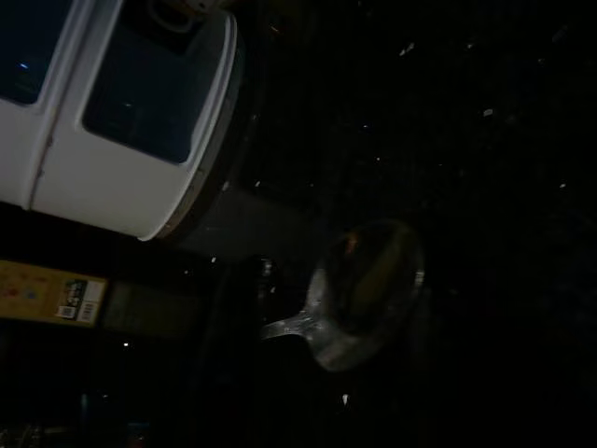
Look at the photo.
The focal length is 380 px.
How far from the camera would you say pixel [241, 68] is? A rough figure will do.
31 centimeters, roughly.

Camera distance of pixel [33, 304]? A rough figure will do.
The camera is 46 centimeters from pixel [33, 304].

camera to pixel [29, 168] distance pls
A rough figure will do.
About 26 centimeters.

does pixel [91, 75] sit further than 10 centimeters away from the lens
Yep

How much distance separates the camera from pixel [32, 160]? A rough figure will do.
Pixel [32, 160] sits about 26 centimeters away.

